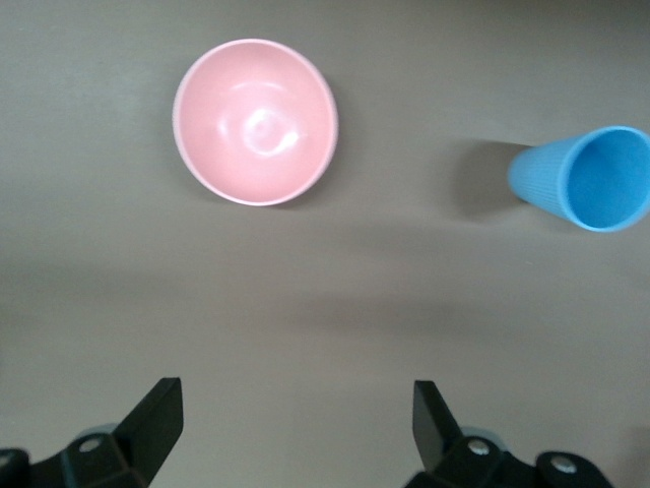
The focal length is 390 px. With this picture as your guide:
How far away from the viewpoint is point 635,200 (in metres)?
0.325

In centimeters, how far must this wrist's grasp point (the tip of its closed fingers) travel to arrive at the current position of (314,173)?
22.2

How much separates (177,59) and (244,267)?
211 mm

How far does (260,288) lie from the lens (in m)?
0.421

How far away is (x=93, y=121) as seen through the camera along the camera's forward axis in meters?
0.373

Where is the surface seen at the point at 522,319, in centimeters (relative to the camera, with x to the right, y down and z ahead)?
(22.4, 8.5, 44.8)

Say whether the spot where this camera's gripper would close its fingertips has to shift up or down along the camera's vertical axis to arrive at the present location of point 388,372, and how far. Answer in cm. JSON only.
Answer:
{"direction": "down", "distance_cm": 8.6}

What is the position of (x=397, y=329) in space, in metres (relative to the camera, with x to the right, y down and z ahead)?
(0.078, 0.094, 0.440)

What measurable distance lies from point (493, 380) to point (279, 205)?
1.057 ft

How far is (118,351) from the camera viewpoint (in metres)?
0.426

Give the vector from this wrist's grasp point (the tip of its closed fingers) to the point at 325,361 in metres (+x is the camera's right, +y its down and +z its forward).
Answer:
(0.008, 0.071, 0.280)

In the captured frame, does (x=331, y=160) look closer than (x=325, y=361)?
Yes

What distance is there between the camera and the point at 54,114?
0.370 m

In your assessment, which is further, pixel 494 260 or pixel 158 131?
pixel 494 260

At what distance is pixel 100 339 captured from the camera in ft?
1.383

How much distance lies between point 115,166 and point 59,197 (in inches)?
2.57

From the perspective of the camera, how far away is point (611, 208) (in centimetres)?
34.0

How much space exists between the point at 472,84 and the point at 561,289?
248mm

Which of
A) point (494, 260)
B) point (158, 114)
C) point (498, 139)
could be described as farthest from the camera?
point (494, 260)

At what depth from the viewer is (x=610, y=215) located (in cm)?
33.6

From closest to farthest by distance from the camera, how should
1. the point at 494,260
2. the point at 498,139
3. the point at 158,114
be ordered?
the point at 158,114, the point at 498,139, the point at 494,260

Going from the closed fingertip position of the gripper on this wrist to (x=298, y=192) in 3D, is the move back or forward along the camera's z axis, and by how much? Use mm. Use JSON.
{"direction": "forward", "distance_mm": 182}

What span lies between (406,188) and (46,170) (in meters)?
0.358

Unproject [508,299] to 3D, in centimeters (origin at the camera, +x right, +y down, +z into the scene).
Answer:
(20.4, 6.1, 44.1)

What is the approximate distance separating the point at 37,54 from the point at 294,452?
1.616ft

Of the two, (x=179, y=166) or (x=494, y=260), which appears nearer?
(x=179, y=166)

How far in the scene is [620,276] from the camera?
0.445 meters
